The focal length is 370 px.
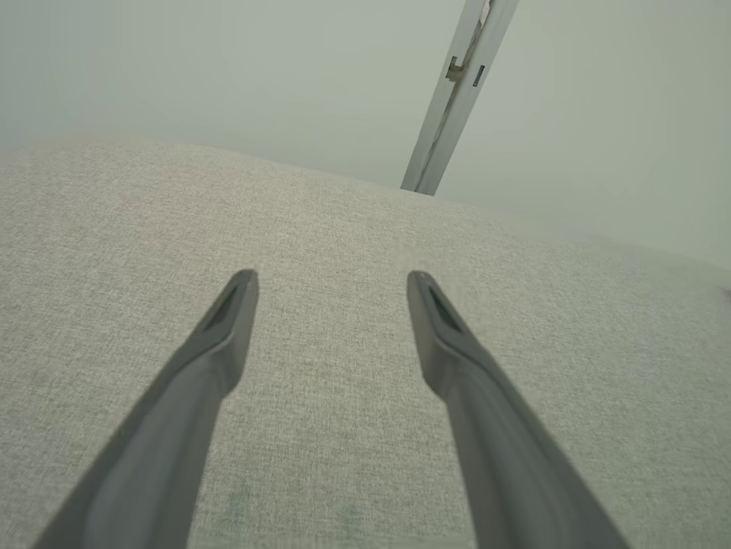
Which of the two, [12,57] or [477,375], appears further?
[12,57]

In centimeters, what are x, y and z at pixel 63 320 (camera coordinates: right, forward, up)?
(-16.8, 18.6, -2.6)

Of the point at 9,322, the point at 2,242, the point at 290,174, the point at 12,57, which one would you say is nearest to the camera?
the point at 9,322

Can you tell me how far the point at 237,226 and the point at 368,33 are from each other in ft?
1.610

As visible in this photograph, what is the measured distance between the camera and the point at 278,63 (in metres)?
0.610

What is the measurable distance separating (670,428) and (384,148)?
605 mm

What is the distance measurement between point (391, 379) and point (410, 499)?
0.206 ft

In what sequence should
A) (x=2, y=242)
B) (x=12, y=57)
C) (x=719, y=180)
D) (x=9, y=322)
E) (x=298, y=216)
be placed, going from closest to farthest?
1. (x=9, y=322)
2. (x=2, y=242)
3. (x=298, y=216)
4. (x=12, y=57)
5. (x=719, y=180)

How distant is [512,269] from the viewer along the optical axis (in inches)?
13.97

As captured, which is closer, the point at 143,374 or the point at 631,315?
the point at 143,374

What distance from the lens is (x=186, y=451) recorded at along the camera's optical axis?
61 millimetres

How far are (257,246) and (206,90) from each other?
19.89 inches

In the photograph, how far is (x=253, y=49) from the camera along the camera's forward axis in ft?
1.945

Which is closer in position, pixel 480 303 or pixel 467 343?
pixel 467 343

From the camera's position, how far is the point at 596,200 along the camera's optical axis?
0.834 m

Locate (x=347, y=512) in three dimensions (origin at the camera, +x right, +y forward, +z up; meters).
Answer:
(-0.007, 0.166, -0.106)

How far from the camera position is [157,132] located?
0.652 meters

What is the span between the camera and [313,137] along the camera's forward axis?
0.695 meters

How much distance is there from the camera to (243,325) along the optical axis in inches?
3.33

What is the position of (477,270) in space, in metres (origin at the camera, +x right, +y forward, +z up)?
(0.099, 0.337, 0.005)

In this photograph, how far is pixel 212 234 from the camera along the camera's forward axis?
27.7 centimetres

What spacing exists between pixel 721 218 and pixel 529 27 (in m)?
0.669

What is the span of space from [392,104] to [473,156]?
0.196 metres
